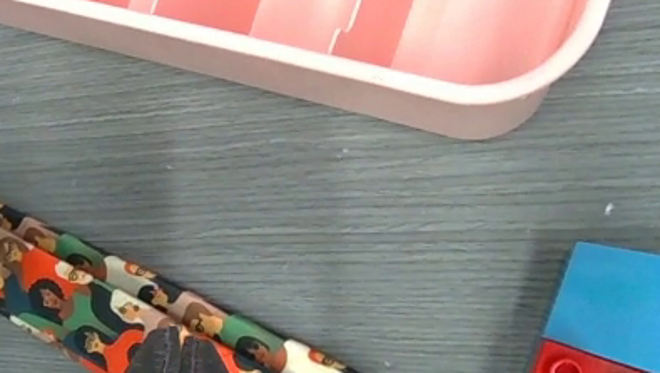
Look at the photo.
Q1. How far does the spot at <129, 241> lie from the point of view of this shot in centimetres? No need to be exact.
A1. 30

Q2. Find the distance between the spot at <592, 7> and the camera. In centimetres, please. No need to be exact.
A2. 19

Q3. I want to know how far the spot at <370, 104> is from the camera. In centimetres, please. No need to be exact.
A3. 26

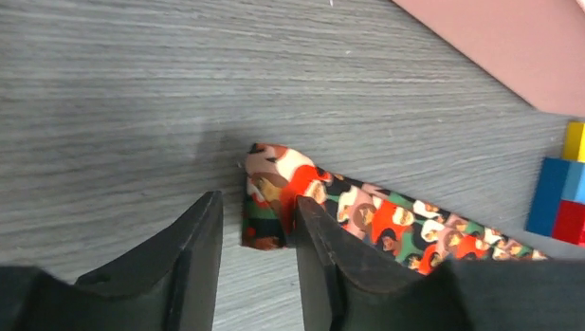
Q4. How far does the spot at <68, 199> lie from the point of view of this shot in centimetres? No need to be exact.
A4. 13

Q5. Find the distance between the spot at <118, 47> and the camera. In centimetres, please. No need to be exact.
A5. 13

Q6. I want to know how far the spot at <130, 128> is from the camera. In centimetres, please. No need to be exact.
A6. 14

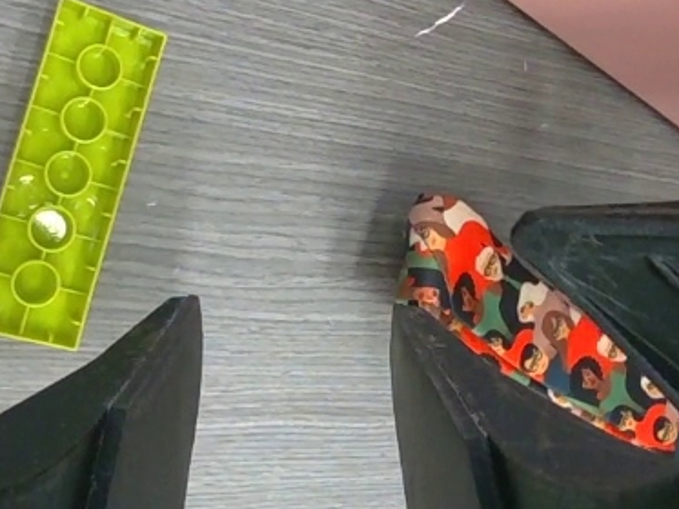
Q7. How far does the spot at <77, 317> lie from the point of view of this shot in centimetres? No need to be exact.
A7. 22

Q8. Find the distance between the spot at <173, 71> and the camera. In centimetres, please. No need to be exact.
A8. 24

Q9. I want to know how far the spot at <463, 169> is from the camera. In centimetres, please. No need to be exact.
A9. 30

